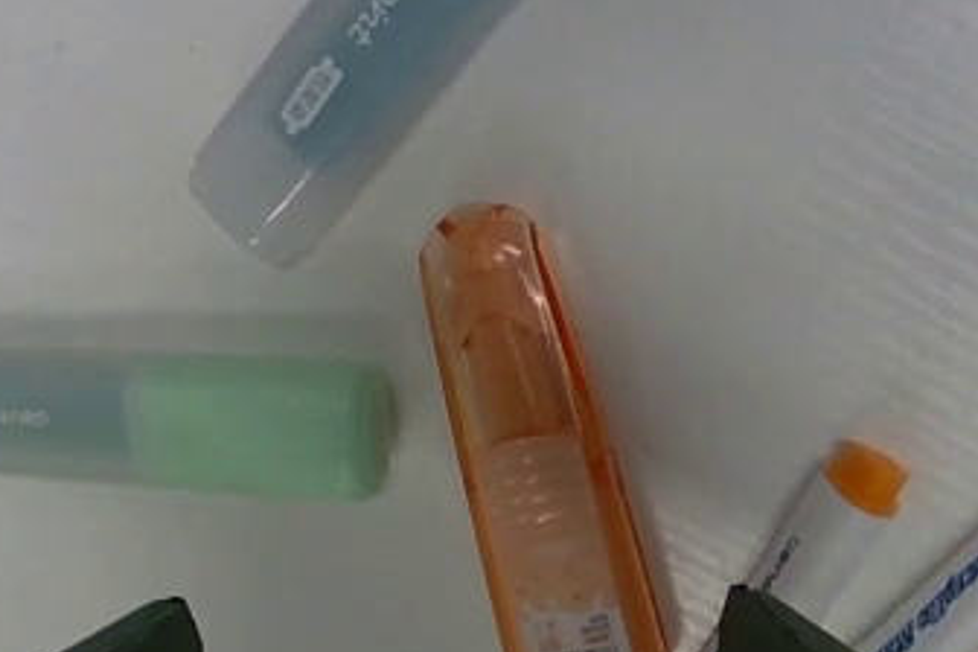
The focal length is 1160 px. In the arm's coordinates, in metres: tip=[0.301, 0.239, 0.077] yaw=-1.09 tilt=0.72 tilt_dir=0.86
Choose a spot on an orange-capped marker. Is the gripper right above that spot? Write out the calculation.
Orange-capped marker: pixel (845, 510)
Where the gripper would land: (536, 541)
Gap right in the image ≈ 0.047 m
Gap up in the image ≈ 0.007 m
Image right, in the arm's axes = (cos(yaw), sin(yaw)) = (cos(-1.09), sin(-1.09)) = (0.462, -0.887)
Image up, in the arm's axes = (-sin(yaw), cos(yaw)) = (0.887, 0.462)
Move = gap right × image right + gap up × image up = 0.047 × (0.462, -0.887) + 0.007 × (0.887, 0.462) = (0.028, -0.038) m
New position = tip + move = (0.301, 0.239) + (0.028, -0.038) = (0.329, 0.201) m
Distance to move = √(0.028² + (-0.038)²) = 0.047 m
Lined up (within 0.02 m)? 0.047 ≥ 0.02, so no
